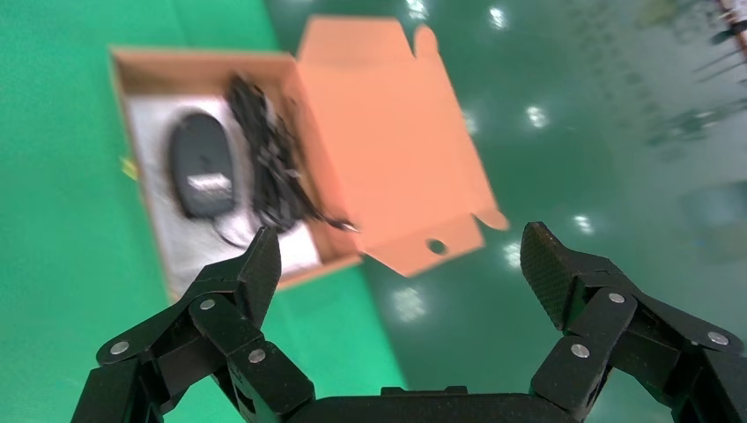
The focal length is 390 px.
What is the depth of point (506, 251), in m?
0.626
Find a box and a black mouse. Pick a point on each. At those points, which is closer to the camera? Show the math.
Box: at (393, 172), depth ≈ 42.3 cm
Black mouse: at (201, 165), depth ≈ 37.0 cm
Depths: 37.0 < 42.3
Closer: black mouse
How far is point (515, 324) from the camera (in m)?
0.585
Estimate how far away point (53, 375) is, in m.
0.283
